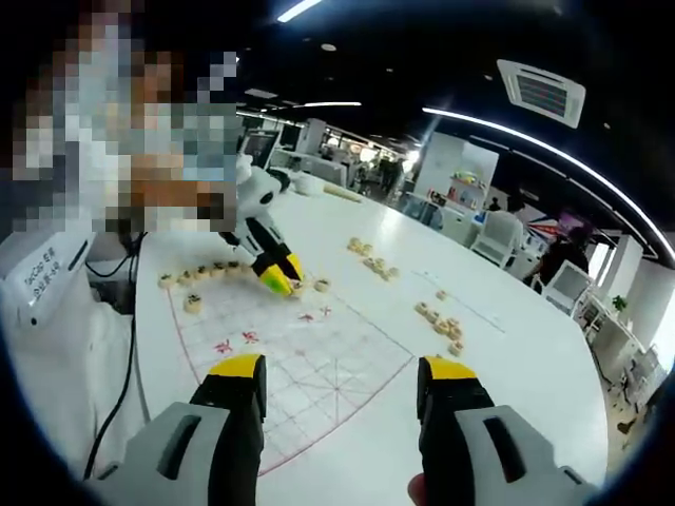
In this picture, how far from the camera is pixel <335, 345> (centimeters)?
26.9cm
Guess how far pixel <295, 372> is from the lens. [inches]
8.5in
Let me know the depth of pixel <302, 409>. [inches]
7.0in
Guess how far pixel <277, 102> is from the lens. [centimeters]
448.4cm
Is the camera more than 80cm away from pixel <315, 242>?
No
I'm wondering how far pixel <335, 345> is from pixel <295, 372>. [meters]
0.070m
